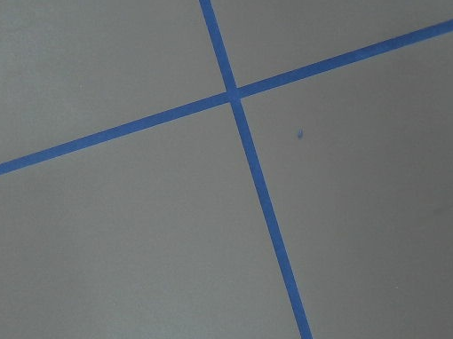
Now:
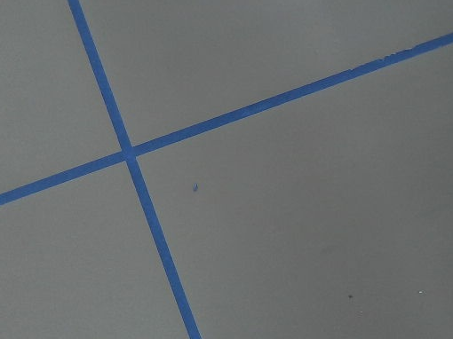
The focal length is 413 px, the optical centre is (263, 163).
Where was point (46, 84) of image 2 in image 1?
[154, 19]
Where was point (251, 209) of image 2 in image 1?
[359, 161]
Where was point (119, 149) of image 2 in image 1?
[224, 90]
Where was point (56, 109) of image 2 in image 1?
[163, 45]
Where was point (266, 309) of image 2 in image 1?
[367, 266]
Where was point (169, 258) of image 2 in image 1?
[269, 205]
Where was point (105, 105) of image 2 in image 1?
[211, 42]
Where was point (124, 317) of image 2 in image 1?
[222, 259]
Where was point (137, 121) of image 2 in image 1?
[243, 60]
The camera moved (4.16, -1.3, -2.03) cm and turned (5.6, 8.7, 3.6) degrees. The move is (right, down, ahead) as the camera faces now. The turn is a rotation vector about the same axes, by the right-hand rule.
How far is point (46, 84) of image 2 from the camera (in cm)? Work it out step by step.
Same point in image 1: (154, 19)
Lens distortion: small
Corrected for the turn = (154, 19) rotated by (-5.6, -8.7, -3.6) degrees = (80, 66)
Parallax in x = 80 − 46 = 34 px
Pixels from centre = 80 − 263 = -183 px
Depth = (focal length × move right − pixels from centre × move ahead) / parallax = (413 × 4.16 − (-183) × (-2.03)) / 34 = (1718.08 − 371.49) / 34 = 1346.59 / 34 = 39.6 cm
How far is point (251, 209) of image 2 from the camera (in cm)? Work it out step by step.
Same point in image 1: (359, 161)
Lens distortion: small
Corrected for the turn = (359, 161) rotated by (-5.6, -8.7, -3.6) degrees = (296, 197)
Parallax in x = 296 − 251 = 45 px
Pixels from centre = 296 − 263 = 33 px
Depth = (focal length × move right − pixels from centre × move ahead) / parallax = (413 × 4.16 − 33 × (-2.03)) / 45 = (1718.08 − (-66.99)) / 45 = 1785.07 / 45 = 39.7 cm
